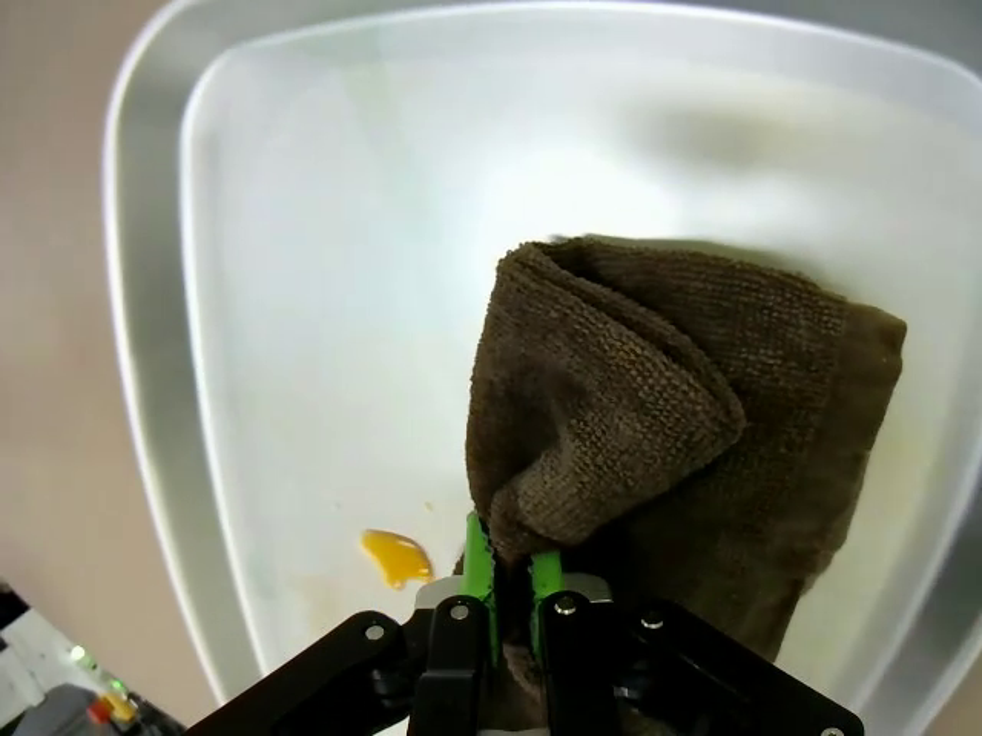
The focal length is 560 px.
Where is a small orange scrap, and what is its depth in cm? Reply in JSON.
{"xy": [395, 557], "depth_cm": 20.5}
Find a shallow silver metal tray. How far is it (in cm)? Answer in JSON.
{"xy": [306, 230], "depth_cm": 17.9}
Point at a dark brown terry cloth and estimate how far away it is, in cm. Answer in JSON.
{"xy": [675, 414], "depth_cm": 10.5}
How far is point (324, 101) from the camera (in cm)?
15.8
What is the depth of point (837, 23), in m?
0.090
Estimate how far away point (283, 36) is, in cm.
15.5
